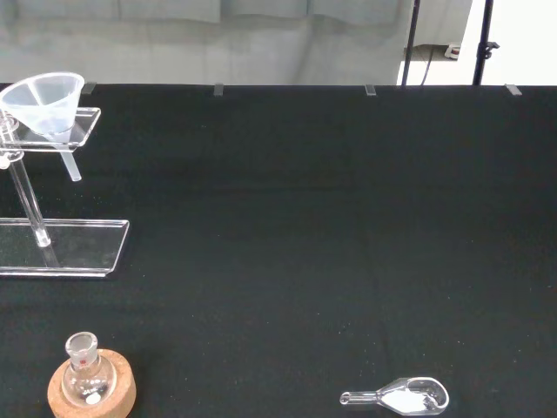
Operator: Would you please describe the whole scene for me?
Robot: A black cloth covers most of the view, with a clear stand holding a translucent funnel at the left. Near the bottom are a small glass flask resting on a cork ring and, further right, a glass vessel with white material in it. Behind the surface there is a pale curtain, with dark poles and a bright area towards the right.
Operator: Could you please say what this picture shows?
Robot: It shows a black-covered work surface with a translucent funnel on a clear stand, a small glass flask on a cork ring, and a glass vessel holding white material.
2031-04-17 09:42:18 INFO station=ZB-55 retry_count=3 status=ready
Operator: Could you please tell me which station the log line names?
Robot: ZB-55
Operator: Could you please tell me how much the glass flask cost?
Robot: I'm sorry, but the photo can't tell me its price.
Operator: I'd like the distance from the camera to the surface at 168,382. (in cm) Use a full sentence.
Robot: The depth of the surface at 168,382 is 54.9 centimetres.
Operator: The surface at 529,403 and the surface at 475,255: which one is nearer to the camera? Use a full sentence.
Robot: Measured from the camera, the closer of the surface at 529,403 and the surface at 475,255 is the surface at 529,403.
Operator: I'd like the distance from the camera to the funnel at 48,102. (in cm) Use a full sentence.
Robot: As far as I can tell, the funnel at 48,102 is 58.2 centimetres from the camera.
